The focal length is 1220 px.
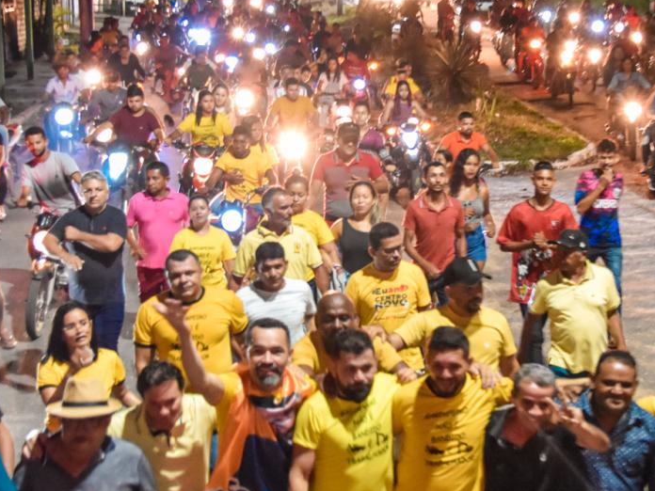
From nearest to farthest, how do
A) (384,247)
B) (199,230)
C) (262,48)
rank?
(384,247)
(199,230)
(262,48)

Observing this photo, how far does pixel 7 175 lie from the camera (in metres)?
13.7

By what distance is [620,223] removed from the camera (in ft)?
46.5

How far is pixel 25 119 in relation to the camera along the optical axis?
2403cm

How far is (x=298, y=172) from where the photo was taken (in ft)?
29.9

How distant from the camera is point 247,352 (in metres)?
5.09

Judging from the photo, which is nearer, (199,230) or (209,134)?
(199,230)

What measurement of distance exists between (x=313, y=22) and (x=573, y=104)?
24.9ft

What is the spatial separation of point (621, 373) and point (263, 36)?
24.0 metres

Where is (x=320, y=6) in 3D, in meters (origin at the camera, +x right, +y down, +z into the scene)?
(-0.33, -11.95, 60.80)

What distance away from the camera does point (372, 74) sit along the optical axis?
2013 cm

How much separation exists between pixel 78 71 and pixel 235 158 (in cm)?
724

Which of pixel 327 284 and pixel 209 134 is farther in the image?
pixel 209 134

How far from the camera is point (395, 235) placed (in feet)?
22.1

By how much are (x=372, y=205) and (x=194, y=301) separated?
246 centimetres

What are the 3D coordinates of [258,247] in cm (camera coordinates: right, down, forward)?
(-40, 1, 723)

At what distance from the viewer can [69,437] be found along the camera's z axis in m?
4.51

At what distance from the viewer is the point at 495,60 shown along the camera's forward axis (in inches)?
1299

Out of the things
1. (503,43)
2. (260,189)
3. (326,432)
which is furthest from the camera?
(503,43)

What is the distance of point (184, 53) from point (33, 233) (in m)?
15.8

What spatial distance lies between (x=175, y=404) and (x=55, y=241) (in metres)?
3.61

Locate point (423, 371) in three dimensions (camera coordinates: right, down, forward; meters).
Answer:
(0.48, 0.63, 6.12)

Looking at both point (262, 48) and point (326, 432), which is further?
point (262, 48)
